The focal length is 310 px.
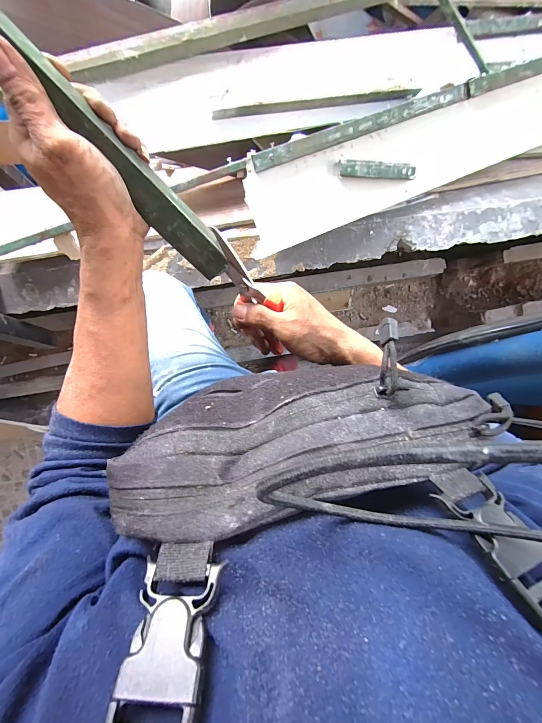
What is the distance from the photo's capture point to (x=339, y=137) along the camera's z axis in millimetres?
714

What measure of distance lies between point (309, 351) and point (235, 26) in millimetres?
803

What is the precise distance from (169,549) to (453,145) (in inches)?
42.51

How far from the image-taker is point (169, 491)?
15.5 cm

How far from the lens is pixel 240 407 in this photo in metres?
0.20

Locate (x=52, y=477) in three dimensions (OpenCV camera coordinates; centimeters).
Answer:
(-18.2, 9.7, 25.9)

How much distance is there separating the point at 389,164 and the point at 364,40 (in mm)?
339

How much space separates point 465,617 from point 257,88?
94.5 cm

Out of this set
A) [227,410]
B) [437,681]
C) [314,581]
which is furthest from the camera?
[227,410]

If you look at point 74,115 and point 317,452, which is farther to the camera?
point 74,115

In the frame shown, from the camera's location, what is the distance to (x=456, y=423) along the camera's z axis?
197mm

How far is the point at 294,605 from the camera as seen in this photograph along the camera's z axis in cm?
15.2

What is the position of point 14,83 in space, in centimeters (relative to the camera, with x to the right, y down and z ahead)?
(-16.1, -17.4, 19.6)

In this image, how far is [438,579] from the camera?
15.8cm

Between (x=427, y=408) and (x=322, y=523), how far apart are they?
96 millimetres

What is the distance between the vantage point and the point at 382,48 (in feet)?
2.57

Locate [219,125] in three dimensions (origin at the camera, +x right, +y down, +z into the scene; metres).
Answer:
(-0.119, -0.547, 0.723)

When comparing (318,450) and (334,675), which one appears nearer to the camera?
(334,675)

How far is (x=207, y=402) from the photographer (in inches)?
7.84

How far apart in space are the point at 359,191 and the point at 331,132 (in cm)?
14.7

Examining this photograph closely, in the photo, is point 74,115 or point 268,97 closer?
point 74,115

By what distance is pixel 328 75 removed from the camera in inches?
29.48

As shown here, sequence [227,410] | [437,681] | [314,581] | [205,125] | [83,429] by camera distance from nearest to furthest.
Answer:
[437,681] < [314,581] < [227,410] < [83,429] < [205,125]
